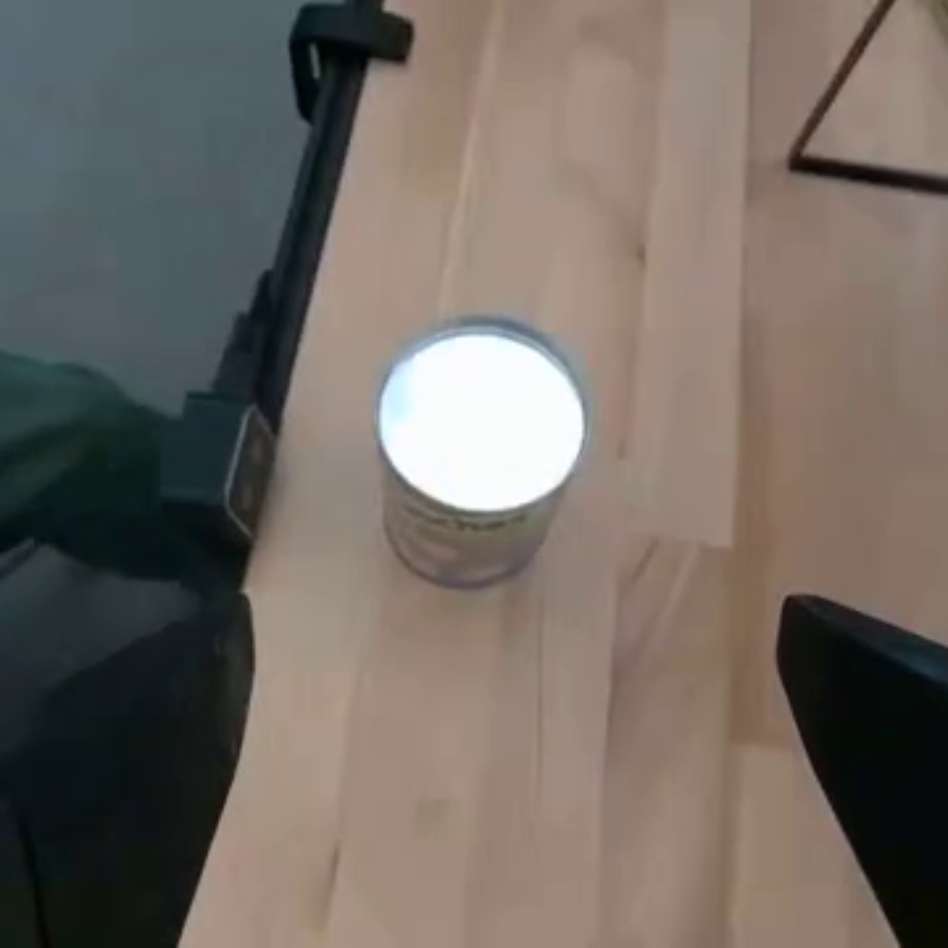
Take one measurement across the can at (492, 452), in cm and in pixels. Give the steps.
Physical size ≈ 6.1 cm
Endpoints: (383, 452), (583, 452)
Size in pixels = 583 − 383 = 200 px
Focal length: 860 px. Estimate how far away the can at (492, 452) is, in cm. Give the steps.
Distance from the camera = focal length × physical size / size in pixels = 860 × 6.1 / 200 = 26.2 cm
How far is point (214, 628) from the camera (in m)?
0.09
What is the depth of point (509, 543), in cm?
29.1
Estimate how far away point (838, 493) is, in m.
0.36
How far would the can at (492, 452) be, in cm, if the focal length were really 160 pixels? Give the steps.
Distance from the camera = focal length × physical size / size in pixels = 160 × 6.1 / 200 = 4.9 cm
